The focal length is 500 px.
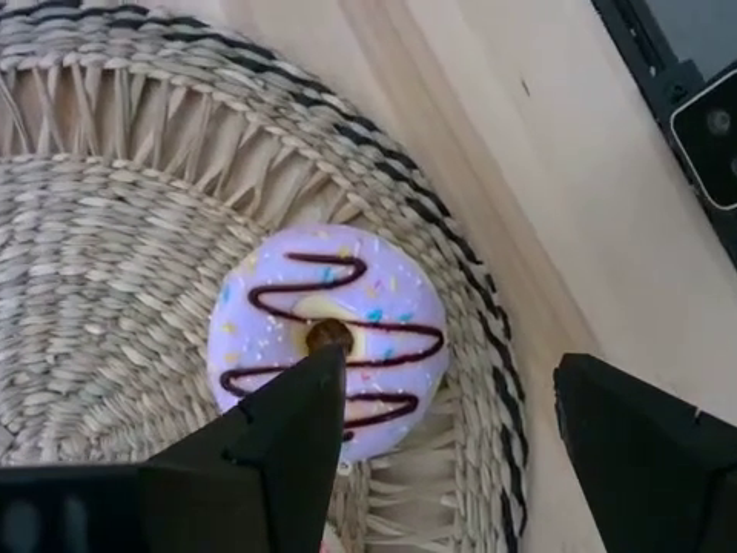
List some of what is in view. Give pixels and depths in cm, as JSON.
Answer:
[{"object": "wicker mat", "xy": [54, 263], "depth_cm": 20.5}, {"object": "pink-iced donut", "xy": [326, 314], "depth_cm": 16.5}]

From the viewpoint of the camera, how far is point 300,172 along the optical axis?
201mm

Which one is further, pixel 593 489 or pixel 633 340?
pixel 633 340

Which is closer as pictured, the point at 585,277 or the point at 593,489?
the point at 593,489

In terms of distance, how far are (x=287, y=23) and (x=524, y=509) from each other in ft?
0.71

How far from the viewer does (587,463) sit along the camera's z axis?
8.6 centimetres

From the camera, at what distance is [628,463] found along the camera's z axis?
0.07 metres

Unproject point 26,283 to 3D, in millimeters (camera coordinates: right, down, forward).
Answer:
(-133, 3, 206)

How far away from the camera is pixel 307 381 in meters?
0.08

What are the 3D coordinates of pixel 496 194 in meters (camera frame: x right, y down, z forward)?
(0.052, -0.033, 0.198)

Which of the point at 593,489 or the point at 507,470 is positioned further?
the point at 507,470

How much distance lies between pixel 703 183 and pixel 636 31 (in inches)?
2.80

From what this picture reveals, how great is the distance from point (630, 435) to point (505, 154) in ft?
0.48

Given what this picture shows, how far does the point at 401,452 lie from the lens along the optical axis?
0.19 m

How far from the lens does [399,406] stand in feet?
0.53

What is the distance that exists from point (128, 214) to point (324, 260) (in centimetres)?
9.1

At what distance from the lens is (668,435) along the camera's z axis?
0.06 m

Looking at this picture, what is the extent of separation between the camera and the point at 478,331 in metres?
0.19
